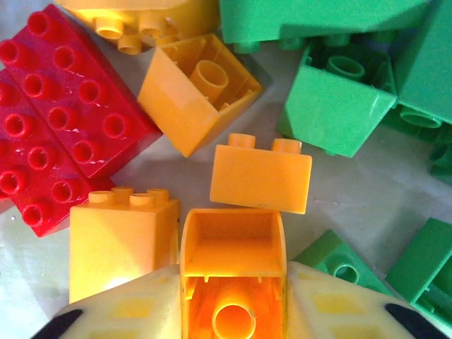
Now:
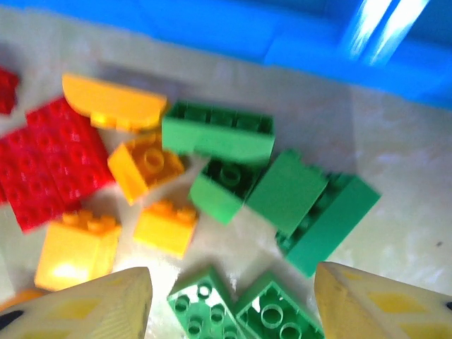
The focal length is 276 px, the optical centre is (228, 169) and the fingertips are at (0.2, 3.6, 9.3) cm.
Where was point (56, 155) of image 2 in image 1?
[56, 103]
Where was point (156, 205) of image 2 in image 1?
[236, 136]
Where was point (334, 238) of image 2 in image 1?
out of view
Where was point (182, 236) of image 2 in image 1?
[295, 179]
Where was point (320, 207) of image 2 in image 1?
out of view
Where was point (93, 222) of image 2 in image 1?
[137, 196]
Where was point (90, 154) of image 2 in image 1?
[108, 90]
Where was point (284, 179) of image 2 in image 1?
out of view
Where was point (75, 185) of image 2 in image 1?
[97, 145]
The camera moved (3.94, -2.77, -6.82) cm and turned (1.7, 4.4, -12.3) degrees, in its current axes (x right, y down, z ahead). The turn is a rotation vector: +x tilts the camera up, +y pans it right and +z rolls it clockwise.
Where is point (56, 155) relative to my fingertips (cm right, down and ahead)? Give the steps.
Match in image 1: (56, 103)
Lens distortion: small
With the camera's turn undone = (56, 103) rotated by (-1.7, -4.4, 12.3) degrees = (45, 70)
Shift in y = 70 - 155 = -85 px
Pixels from centre = 70 - 169 = -99 px
Depth = (focal length * move down - pixels from centre * move ahead) / shift = (276 * (-2.77) - (-99) * (-6.82)) / (-85) = (-764.52 - 675.18) / (-85) = -1439.7 / (-85) = 16.9 cm
Right of the camera: about -10.7 cm
Down from the camera: about -0.9 cm
Offset = (right, down, depth) - fingertips = (-10.7, -0.9, 16.9) - (0.2, 3.6, 9.3) = (-10.9, -4.5, 7.6) cm
Between the fingers? no
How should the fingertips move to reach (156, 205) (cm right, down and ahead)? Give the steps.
Match in image 1: (236, 136)
Lens distortion: small
With the camera's turn undone = (236, 136) rotated by (-1.7, -4.4, 12.3) degrees = (221, 144)
Shift in x = 221 - 156 = 65 px
Pixels from centre = 221 - 228 = -7 px
Depth = (focal length * move right - pixels from centre * move ahead) / shift = (276 * 3.94 - (-7) * (-6.82)) / 65 = (1087.44 - 47.74) / 65 = 1039.7 / 65 = 16.0 cm
Right of the camera = (x - centre x) * depth / focal length = (156 - 228) * 16.0 / 276 = -4.2 cm
Down from the camera = (y - centre y) * depth / focal length = (205 - 169) * 16.0 / 276 = 2.1 cm
Offset = (right, down, depth) - fingertips = (-4.2, 2.1, 16.0) - (0.2, 3.6, 9.3) = (-4.4, -1.5, 6.7) cm
Between the fingers? no
